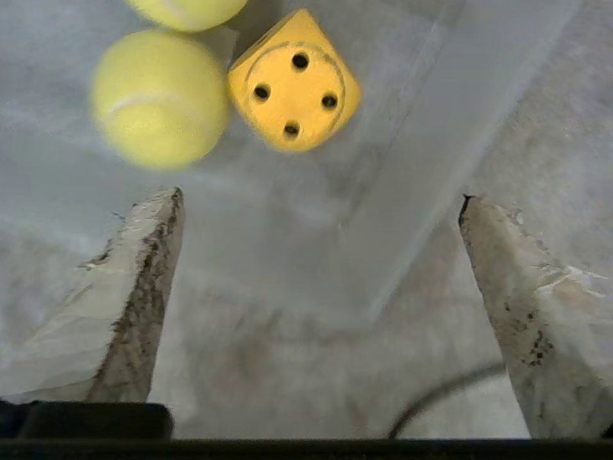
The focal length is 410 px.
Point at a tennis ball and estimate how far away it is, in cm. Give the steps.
Pixel: (159, 99)
Opposite edges: (92, 83), (229, 117)
Apparent size = sqrt((229 - 92)**2 + (117 - 83)**2) = 141 px
Physical size ~ 6.7 cm
Depth = focal length * physical size / apparent size = 410 * 6.7 / 141 = 19.5 cm
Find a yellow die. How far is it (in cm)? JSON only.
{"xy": [294, 84], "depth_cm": 18.9}
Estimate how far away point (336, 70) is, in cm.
18.9
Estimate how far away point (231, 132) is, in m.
0.255
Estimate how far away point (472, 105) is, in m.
0.245
